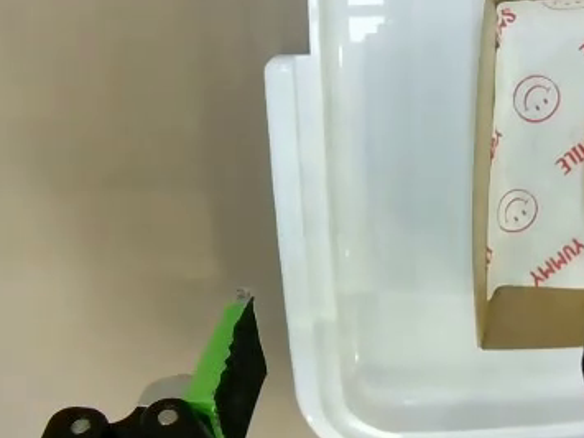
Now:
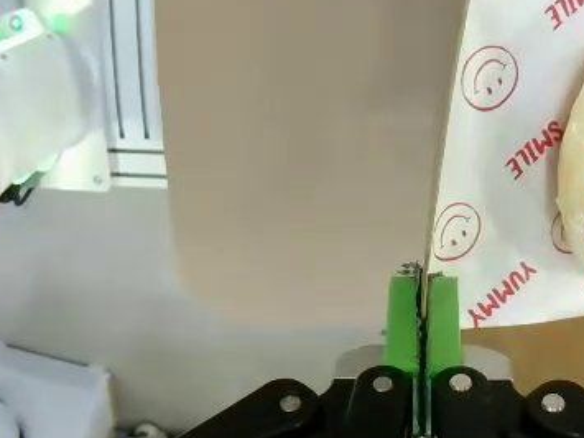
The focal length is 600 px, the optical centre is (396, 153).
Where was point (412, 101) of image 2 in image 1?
[177, 235]
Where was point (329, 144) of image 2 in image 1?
[73, 304]
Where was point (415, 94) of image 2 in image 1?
[179, 223]
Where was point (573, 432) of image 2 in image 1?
on the gripper
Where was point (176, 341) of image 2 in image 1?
out of view
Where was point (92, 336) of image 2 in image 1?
out of view
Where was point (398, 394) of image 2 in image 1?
on the gripper
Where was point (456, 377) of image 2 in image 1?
on the gripper
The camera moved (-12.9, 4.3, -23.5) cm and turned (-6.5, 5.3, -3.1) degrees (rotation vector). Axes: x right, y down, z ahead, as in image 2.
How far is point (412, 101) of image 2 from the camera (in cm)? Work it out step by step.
In image 1: (177, 235)
Lens distortion: too large to triangulate
Depth by eye ~ 47.1 cm
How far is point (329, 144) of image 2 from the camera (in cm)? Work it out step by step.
In image 1: (73, 304)
Lens distortion: too large to triangulate
Depth by eye ~ 48.2 cm
